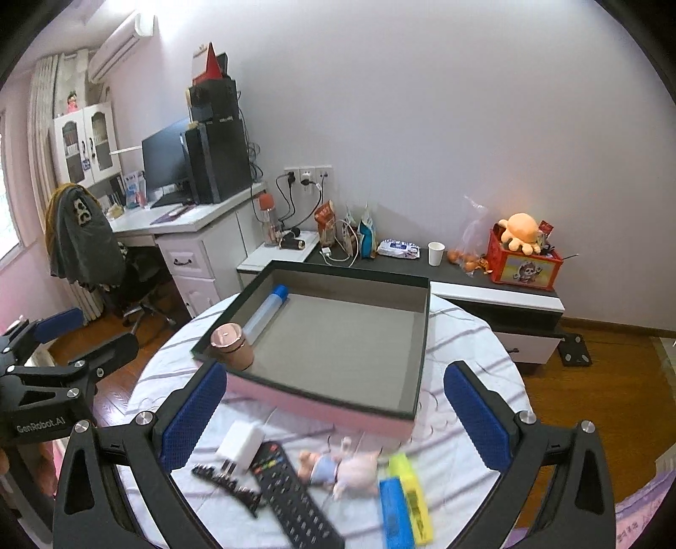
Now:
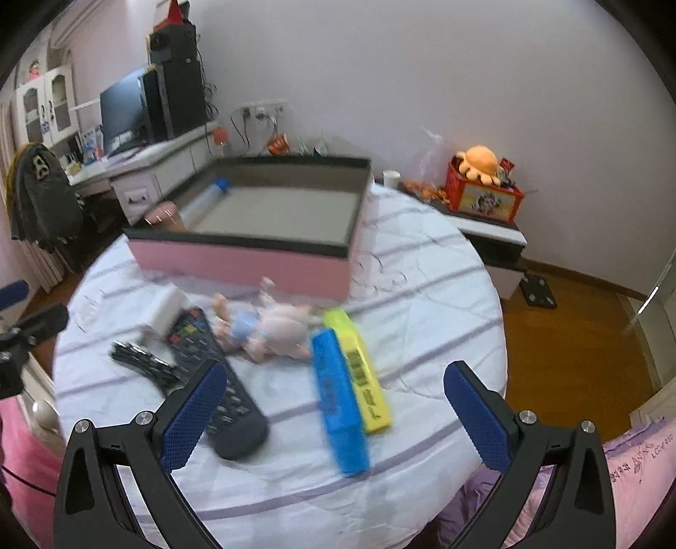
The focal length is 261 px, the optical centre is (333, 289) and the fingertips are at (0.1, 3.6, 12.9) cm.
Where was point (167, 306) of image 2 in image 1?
[249, 444]
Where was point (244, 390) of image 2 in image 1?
[324, 518]
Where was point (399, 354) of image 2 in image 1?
[444, 487]
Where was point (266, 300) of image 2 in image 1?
[344, 453]
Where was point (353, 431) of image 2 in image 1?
[407, 547]
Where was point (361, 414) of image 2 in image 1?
[414, 536]
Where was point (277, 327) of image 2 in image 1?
[354, 479]
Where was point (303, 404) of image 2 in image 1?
[370, 527]
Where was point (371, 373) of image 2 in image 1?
[423, 505]
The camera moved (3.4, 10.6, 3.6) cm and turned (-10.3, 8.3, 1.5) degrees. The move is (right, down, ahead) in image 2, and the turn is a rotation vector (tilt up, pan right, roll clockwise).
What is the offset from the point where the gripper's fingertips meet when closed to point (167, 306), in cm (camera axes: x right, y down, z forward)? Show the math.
In image 1: (249, 444)
Lens distortion: too large to triangulate
Depth by eye: about 20.1 cm
Right of the camera: about -15.1 cm
Down from the camera: about 1.6 cm
Offset = (right, down, depth) - fingertips = (-15.1, 1.6, 20.1) - (0.1, 3.6, 12.9) = (-15.2, -2.0, 7.2) cm
Would closing now pinch that exact spot? no
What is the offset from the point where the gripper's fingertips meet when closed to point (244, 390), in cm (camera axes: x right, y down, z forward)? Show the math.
In image 1: (324, 518)
Lens distortion: too large to triangulate
Depth by eye: about 16.4 cm
Right of the camera: about -6.2 cm
Down from the camera: about 7.0 cm
Offset = (right, down, depth) - fingertips = (-6.2, 7.0, 16.4) - (0.1, 3.6, 12.9) = (-6.3, 3.4, 3.5) cm
Would closing now pinch that exact spot? no
